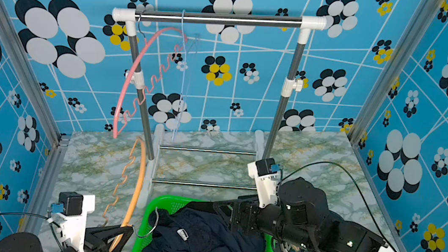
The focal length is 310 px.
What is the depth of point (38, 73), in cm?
104.4
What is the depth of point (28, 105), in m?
1.083
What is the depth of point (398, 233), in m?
1.012
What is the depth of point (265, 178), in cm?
60.1
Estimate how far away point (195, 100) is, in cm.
114.6
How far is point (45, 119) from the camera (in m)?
1.183
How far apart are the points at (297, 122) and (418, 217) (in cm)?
50.7
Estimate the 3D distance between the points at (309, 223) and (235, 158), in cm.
67.5
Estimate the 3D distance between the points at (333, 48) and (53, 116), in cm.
100.7
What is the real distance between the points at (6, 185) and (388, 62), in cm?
126.6
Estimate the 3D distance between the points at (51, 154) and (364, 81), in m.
1.186
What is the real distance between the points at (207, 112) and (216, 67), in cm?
19.7
